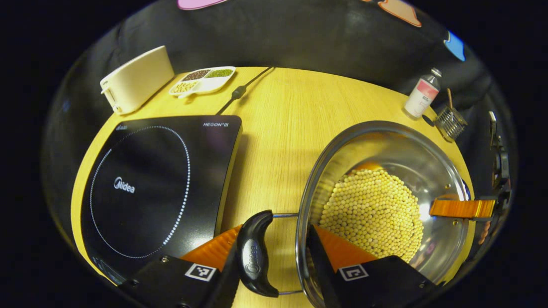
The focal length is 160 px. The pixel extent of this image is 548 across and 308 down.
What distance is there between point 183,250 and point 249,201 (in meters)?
0.097

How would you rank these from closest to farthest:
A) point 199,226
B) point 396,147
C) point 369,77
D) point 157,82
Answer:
1. point 199,226
2. point 396,147
3. point 157,82
4. point 369,77

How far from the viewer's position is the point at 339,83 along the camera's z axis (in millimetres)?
350

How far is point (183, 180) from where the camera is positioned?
0.136 m

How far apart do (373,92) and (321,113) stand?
225 mm

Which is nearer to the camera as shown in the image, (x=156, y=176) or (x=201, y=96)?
(x=156, y=176)

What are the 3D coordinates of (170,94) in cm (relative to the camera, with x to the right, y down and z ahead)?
(-24.7, -16.6, 29.7)

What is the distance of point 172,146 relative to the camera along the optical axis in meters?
0.159

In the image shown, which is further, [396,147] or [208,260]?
[396,147]

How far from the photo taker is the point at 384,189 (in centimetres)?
16.5

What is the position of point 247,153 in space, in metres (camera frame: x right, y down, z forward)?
(-0.036, -0.001, 0.213)

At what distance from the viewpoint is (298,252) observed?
9.3cm

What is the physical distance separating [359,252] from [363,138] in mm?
123

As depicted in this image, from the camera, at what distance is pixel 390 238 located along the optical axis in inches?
4.99

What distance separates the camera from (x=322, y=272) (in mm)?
68

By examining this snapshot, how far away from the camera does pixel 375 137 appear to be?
14.8 centimetres

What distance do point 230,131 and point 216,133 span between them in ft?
0.054

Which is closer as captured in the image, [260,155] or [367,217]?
[367,217]

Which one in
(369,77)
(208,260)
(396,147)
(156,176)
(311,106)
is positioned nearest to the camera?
(208,260)

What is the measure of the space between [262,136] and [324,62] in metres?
0.332

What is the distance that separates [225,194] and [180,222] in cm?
5.4

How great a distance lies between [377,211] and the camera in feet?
0.488

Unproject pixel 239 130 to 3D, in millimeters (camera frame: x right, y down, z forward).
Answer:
(-40, -31, 179)
